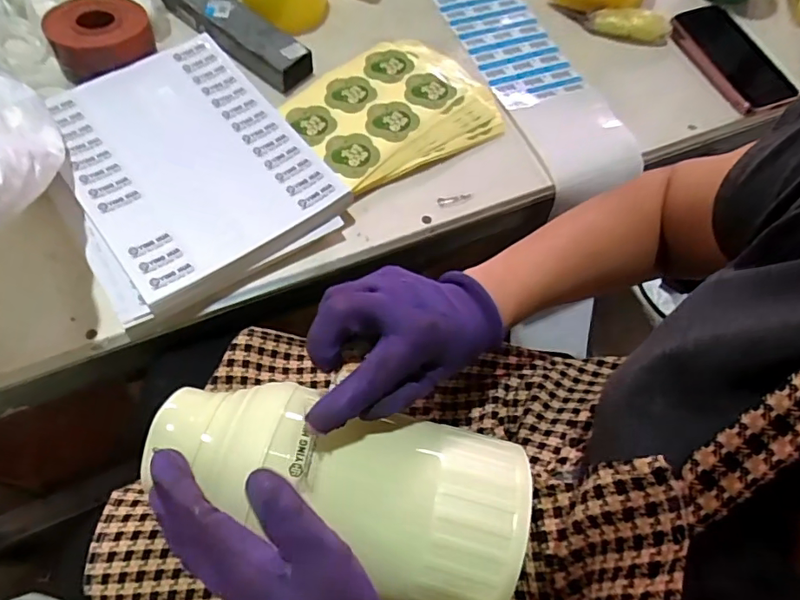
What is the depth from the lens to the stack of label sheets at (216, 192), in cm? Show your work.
Opposite edges: (108, 74), (238, 280)
True size across the view ≈ 23.4 cm
Apparent size = √((238 - 108)² + (280 - 74)²) = 244 px
Focal length ≈ 520 px
Depth = focal length × true size / apparent size = 520 × 23.4 / 244 = 49.9 cm
